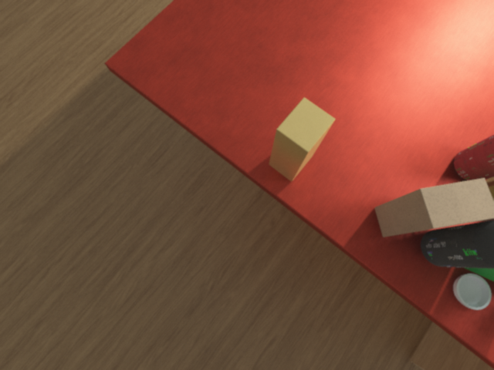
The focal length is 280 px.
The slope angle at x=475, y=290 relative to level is 0°.
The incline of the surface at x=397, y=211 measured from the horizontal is 90°.
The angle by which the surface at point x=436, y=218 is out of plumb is 90°.
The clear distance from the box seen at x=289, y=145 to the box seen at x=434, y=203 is 14.8 centimetres.
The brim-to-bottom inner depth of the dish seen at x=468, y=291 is 1.1 centimetres.
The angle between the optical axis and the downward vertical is 15°.
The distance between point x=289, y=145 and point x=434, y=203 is 21.0 centimetres.
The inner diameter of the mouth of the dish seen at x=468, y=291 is 5.0 centimetres.
